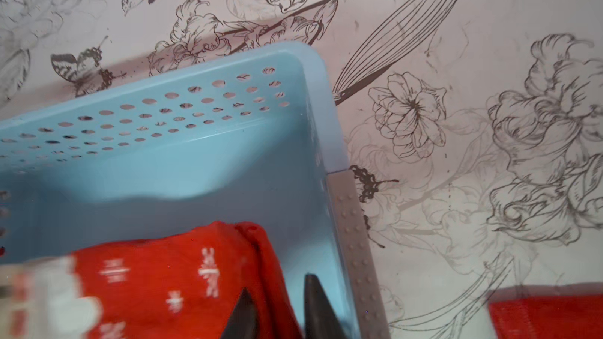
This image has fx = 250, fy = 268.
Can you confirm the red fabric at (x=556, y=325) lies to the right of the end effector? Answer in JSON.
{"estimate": true}
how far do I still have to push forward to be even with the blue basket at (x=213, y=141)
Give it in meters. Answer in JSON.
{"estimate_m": 0.129}
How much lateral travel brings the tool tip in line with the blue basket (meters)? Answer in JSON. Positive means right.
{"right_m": -0.058}
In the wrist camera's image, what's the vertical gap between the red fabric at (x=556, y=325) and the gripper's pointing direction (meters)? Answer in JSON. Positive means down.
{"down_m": 0.066}
